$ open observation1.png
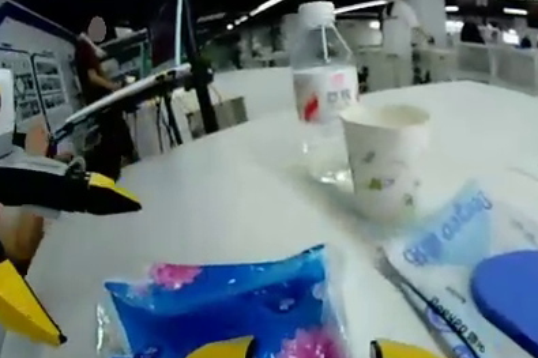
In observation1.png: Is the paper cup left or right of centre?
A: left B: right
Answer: B
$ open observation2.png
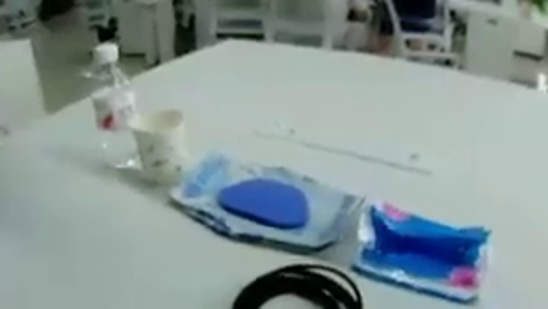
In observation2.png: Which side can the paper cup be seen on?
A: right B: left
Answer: B
